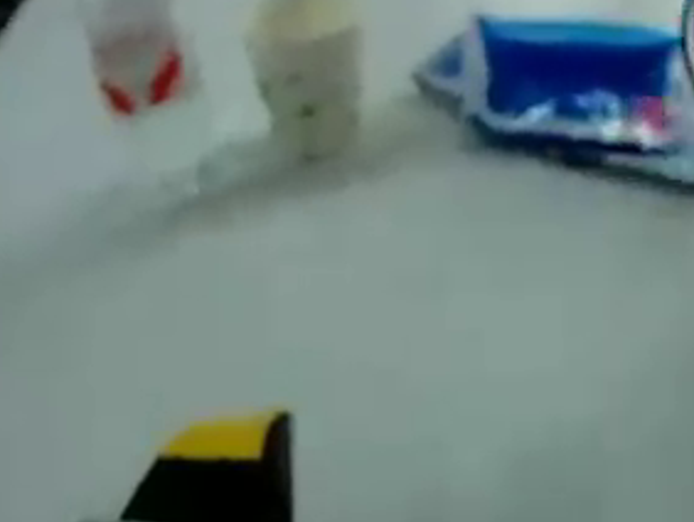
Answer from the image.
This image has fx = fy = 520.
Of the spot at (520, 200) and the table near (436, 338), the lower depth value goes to the table near (436, 338).
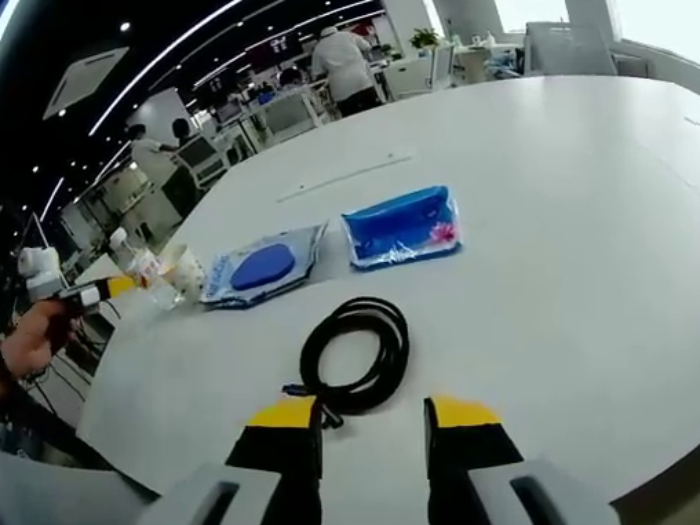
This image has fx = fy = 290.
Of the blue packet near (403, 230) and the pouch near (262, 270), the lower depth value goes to the blue packet.
